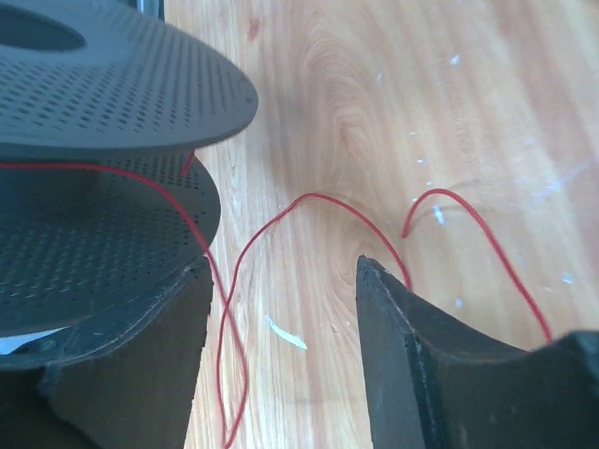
How far off is pixel (x=35, y=175) from whoever took this picture? Tell me briefly.

The camera is 15.7 cm from pixel (x=35, y=175).

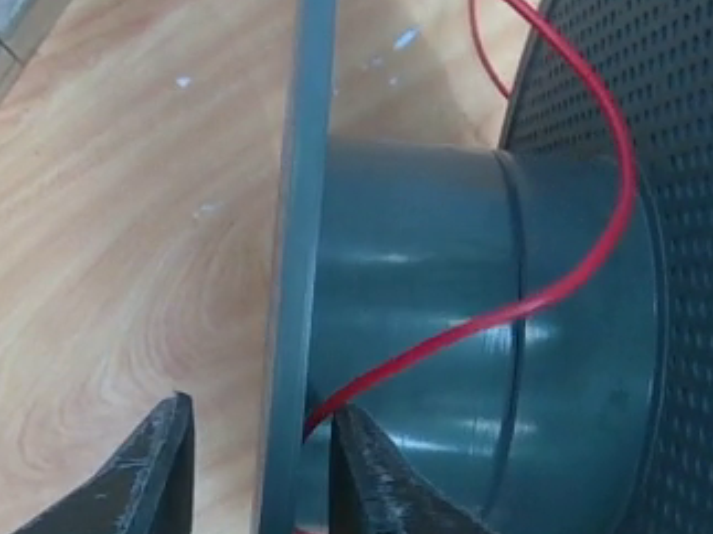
How far off is pixel (x=98, y=78) from whoever took this picture? Tell me briefly.

The camera is 29.2 cm from pixel (x=98, y=78).

